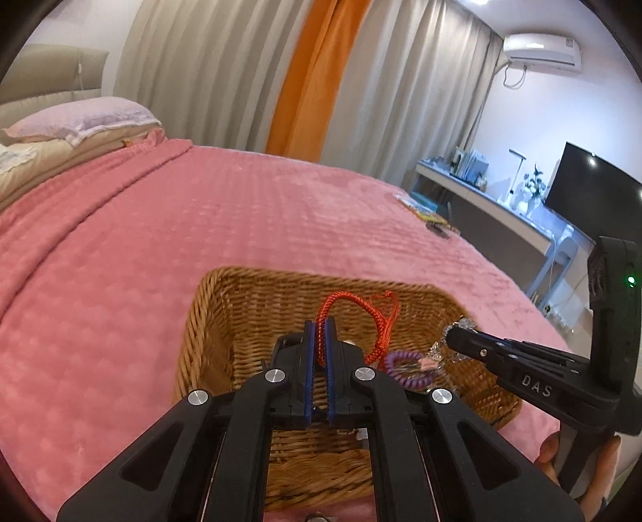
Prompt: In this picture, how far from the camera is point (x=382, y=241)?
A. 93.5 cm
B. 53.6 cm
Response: B

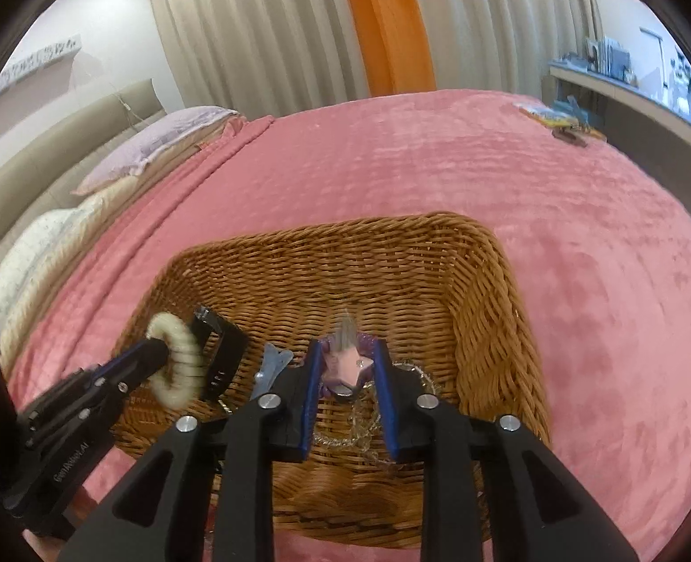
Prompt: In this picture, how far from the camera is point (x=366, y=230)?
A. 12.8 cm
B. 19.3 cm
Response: B

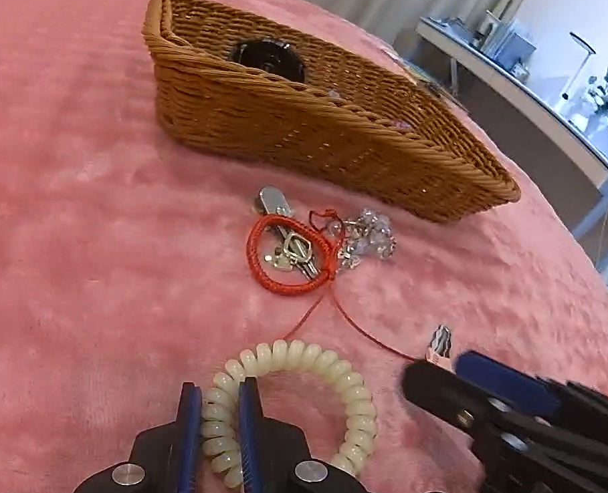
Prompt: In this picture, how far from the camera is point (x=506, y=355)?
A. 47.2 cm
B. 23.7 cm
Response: B

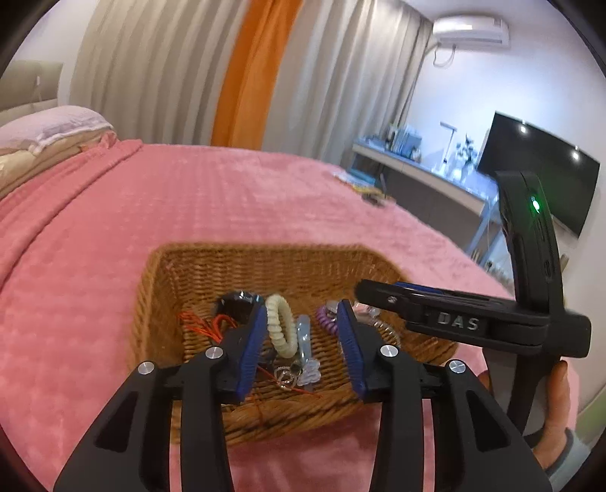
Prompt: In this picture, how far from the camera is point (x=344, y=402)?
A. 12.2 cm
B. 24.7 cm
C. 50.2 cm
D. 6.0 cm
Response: A

